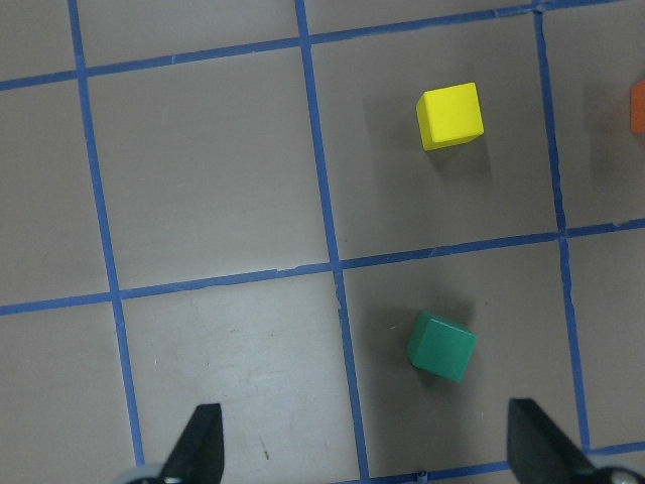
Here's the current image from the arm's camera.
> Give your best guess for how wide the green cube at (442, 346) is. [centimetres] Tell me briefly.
About 6.0 cm across.
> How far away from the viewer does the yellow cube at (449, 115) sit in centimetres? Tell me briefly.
43.9 cm or so.
